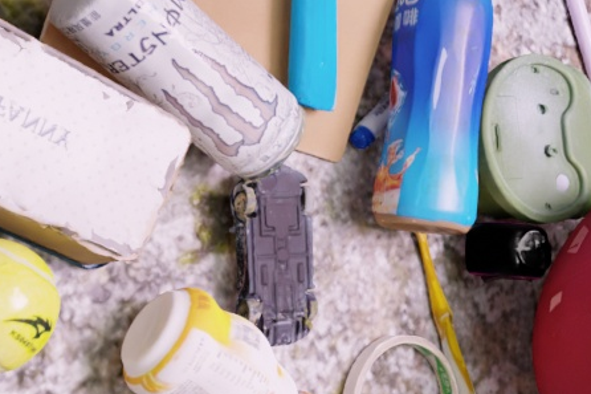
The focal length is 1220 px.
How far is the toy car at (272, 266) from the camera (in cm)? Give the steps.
Opposite edges: (269, 173), (281, 345)
Physical size ≈ 10.1 cm
Size in pixels = sqrt((281 - 269)^2 + (345 - 173)^2) = 172 px
Distance from the camera = focal length * physical size / size in pixels = 1220 * 10.1 / 172 = 71.6 cm
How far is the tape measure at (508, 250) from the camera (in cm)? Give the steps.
Opposite edges: (464, 249), (553, 250)
Physical size ≈ 6.0 cm
Size in pixels = sqrt((553 - 464)^2 + (250 - 249)^2) = 89 px
Distance from the camera = focal length * physical size / size in pixels = 1220 * 6.0 / 89 = 82.2 cm
